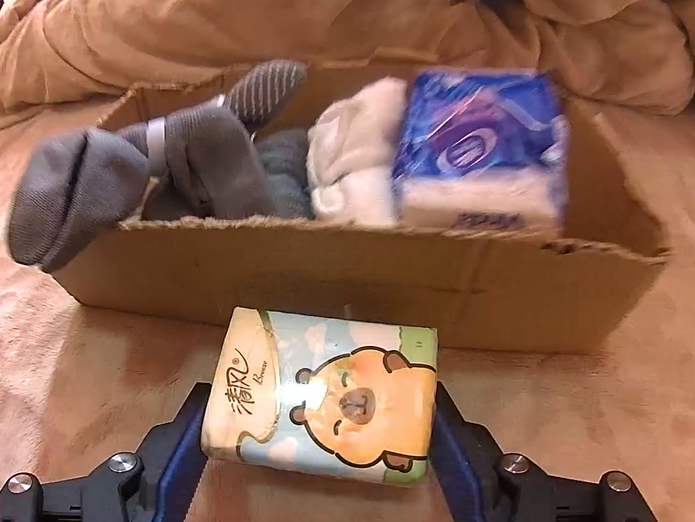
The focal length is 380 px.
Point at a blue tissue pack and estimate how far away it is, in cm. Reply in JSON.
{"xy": [485, 139], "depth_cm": 10.7}
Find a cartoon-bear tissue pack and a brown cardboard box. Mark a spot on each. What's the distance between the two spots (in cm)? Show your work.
Cartoon-bear tissue pack: pixel (331, 397), depth ≈ 9.8 cm
Brown cardboard box: pixel (523, 292), depth ≈ 10.5 cm
Difference across the image ≈ 6.6 cm
Depth difference = 10.5 - 9.8 = 0.7 cm
Distance = √(difference across the image² + depth difference²) = √(6.6² + 0.7²) = 6.6 cm
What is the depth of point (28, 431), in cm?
13.7
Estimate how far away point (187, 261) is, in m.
0.118
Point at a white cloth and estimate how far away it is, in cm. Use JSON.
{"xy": [355, 136], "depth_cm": 13.7}
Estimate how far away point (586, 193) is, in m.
0.142
